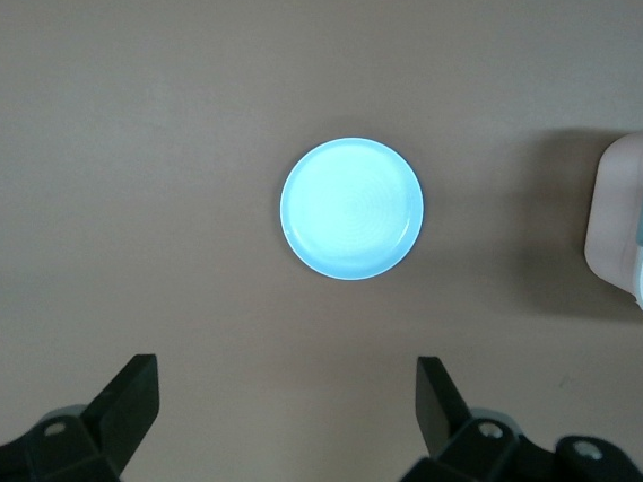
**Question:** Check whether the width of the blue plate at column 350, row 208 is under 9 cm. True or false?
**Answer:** False.

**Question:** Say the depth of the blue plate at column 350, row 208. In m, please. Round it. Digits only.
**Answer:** 0.58

